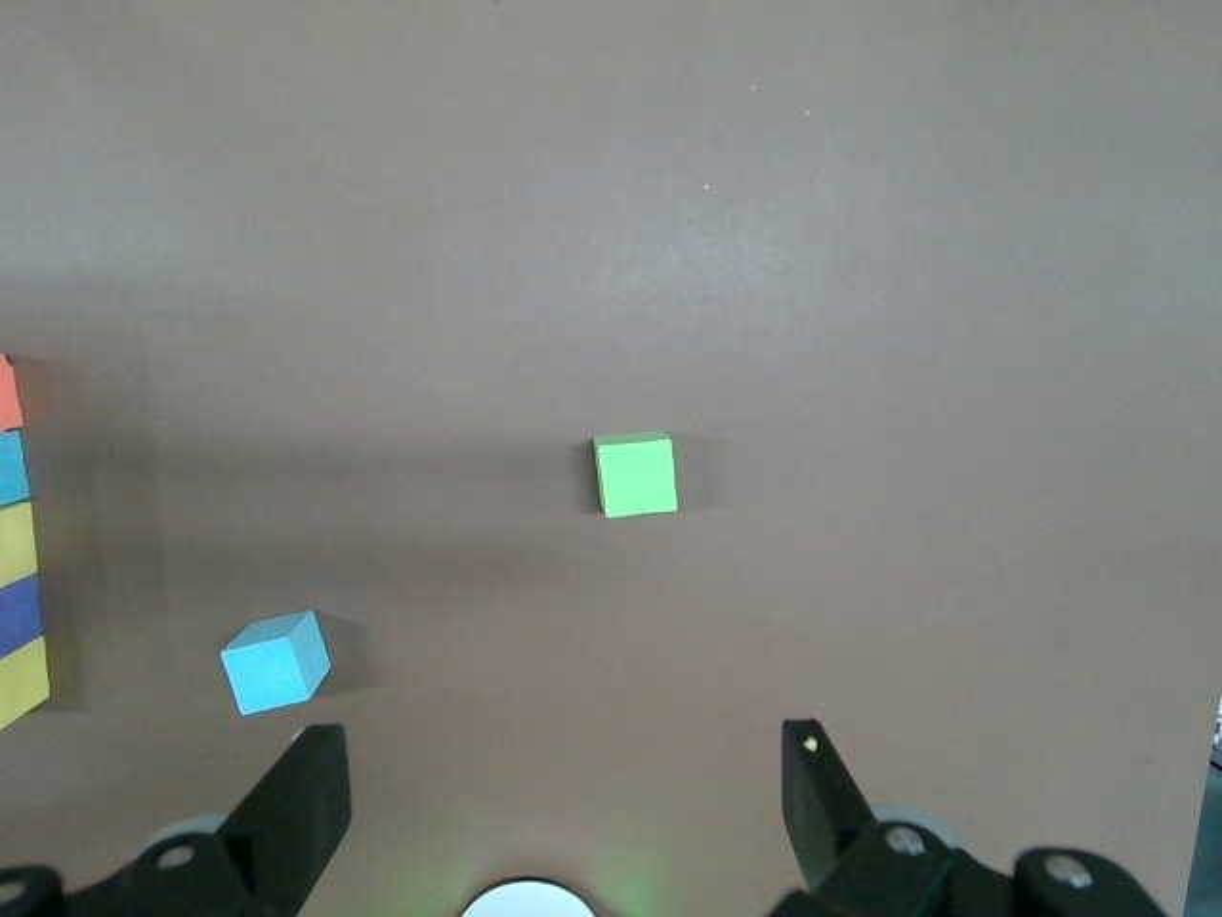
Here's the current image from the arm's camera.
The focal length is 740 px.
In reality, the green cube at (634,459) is 6.1 centimetres wide.
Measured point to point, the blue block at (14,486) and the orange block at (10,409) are 6.4 centimetres apart.
